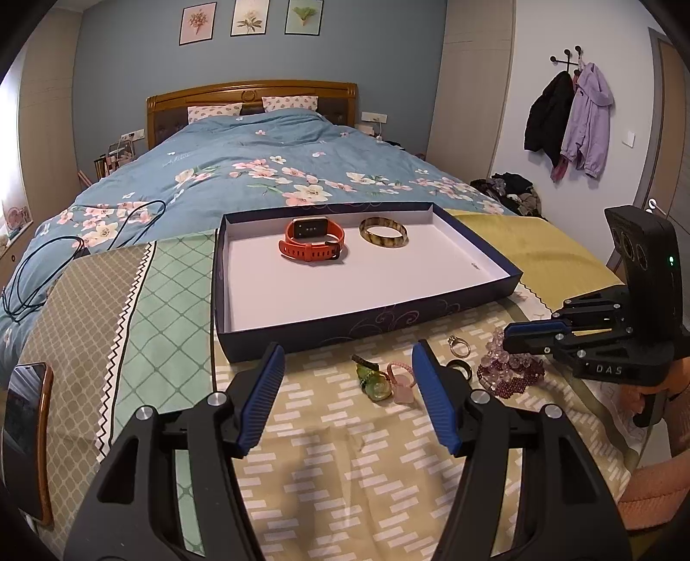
Is the point at (259, 375) or the point at (170, 126) the nearer one? the point at (259, 375)
Does the point at (338, 69) sit beyond the 350 centimeters mark from the camera? (yes/no) no
Which lies at the greater depth: the point at (459, 229) or the point at (393, 455)? the point at (459, 229)
When you look at this photo, can you tell me which of the two, the point at (450, 306) or the point at (142, 222), is positioned farther away from the camera that took it? the point at (142, 222)
Measure the point at (393, 455) to the point at (170, 126), straight line. Round it. about 240 centimeters
